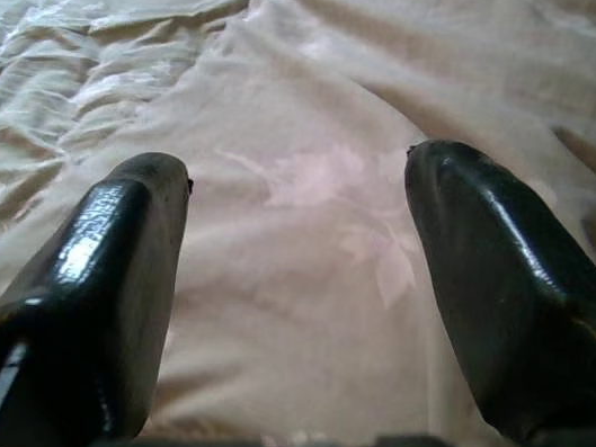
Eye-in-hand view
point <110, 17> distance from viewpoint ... 63.3 centimetres.
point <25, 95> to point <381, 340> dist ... 56.1 centimetres.
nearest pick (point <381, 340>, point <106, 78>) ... Point <381, 340>.
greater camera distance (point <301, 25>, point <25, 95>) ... Point <25, 95>.
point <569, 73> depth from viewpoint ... 26.3 centimetres.
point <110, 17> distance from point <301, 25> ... 39.8 centimetres.
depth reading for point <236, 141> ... 29.4 centimetres.
